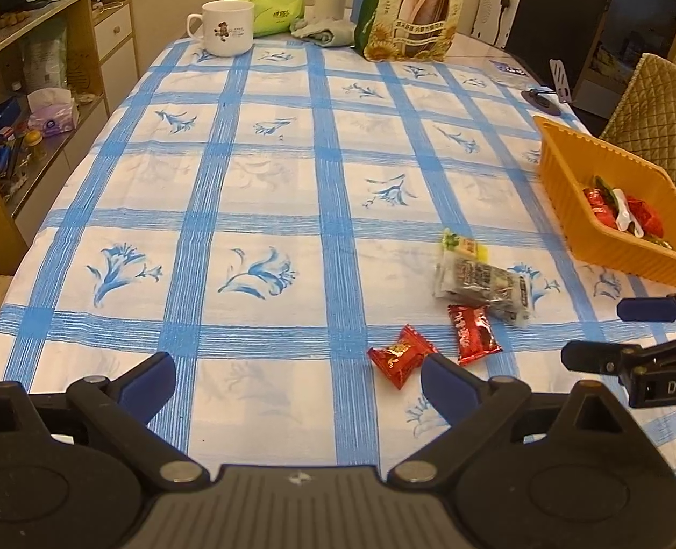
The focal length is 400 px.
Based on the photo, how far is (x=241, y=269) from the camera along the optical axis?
0.997 ft

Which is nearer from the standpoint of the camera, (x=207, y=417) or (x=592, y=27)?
(x=207, y=417)

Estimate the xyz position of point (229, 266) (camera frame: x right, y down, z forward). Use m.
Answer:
(-0.084, -0.006, 0.304)

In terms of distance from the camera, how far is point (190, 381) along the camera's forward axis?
241mm

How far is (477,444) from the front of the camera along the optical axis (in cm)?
6.9

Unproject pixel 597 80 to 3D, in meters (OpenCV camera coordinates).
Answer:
(2.184, -1.538, 2.503)

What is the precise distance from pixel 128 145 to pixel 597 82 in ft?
11.516

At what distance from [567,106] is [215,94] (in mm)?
677

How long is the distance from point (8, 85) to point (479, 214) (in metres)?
1.403

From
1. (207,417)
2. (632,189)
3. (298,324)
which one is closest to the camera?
(207,417)

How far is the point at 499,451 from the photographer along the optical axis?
0.065m

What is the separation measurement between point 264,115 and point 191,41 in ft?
1.032

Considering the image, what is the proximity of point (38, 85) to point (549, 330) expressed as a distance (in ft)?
4.424

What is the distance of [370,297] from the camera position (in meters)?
0.307

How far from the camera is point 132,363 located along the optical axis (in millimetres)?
240

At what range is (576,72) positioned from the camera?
3.209 ft

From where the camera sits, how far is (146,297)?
27.4 cm

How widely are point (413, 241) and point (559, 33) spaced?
1.049 meters

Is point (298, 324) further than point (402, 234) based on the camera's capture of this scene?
No

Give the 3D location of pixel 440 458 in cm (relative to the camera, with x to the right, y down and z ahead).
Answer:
(1.9, 3.3, 6.6)

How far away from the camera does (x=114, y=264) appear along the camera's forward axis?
0.286 m

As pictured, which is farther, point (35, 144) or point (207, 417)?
point (35, 144)

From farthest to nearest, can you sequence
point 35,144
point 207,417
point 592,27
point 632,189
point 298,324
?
point 592,27
point 35,144
point 632,189
point 298,324
point 207,417
